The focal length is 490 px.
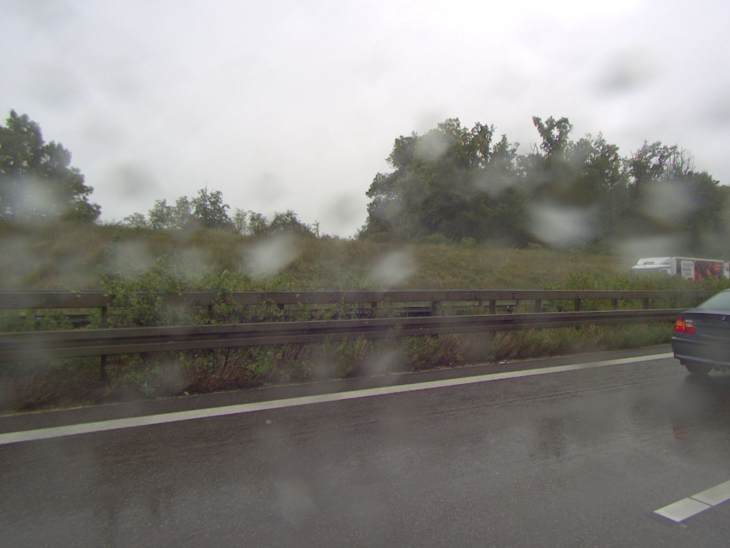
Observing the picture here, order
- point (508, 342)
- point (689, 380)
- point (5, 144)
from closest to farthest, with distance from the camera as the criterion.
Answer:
point (689, 380), point (508, 342), point (5, 144)

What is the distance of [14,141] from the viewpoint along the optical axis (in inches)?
1610

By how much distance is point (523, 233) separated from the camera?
227ft

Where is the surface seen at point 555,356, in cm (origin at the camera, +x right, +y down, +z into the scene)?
(357, 149, 911)

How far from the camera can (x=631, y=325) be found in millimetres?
11043

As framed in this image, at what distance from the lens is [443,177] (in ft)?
217

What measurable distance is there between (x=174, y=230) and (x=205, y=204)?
2949cm

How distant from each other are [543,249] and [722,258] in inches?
718

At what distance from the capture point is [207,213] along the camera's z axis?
63917 mm

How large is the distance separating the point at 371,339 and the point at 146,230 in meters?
31.6

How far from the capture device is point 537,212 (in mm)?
68947

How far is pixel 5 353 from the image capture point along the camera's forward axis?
5.31 meters

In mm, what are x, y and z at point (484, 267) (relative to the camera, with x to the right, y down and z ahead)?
(11252, -624, 45950)

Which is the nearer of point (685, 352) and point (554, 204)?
point (685, 352)

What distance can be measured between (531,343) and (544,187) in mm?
74737

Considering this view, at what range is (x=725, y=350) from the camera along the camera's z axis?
259 inches

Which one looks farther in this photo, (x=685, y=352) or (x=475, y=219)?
(x=475, y=219)

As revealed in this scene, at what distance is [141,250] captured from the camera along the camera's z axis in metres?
31.7

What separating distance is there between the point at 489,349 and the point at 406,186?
62.9 m

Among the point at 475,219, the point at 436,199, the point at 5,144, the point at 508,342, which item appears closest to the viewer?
the point at 508,342

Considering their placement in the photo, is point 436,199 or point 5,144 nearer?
point 5,144

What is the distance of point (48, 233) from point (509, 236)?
56.4 meters

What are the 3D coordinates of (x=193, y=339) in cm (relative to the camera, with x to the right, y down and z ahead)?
(-222, 82, 631)
